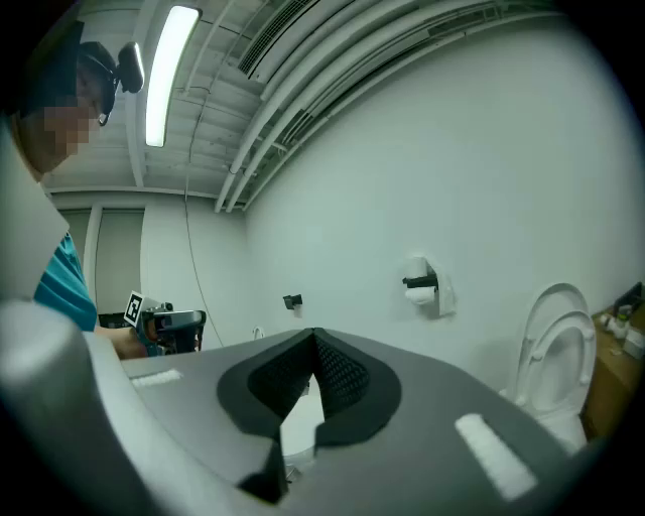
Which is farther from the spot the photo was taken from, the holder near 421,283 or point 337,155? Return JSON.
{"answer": "point 337,155"}
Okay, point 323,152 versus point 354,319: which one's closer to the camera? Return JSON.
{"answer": "point 354,319"}
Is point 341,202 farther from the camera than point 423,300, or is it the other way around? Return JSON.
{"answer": "point 341,202"}
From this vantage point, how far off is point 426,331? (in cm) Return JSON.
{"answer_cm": 70.1}
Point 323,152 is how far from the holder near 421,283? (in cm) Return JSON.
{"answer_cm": 126.3}
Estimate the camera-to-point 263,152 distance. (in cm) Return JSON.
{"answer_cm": 128.5}
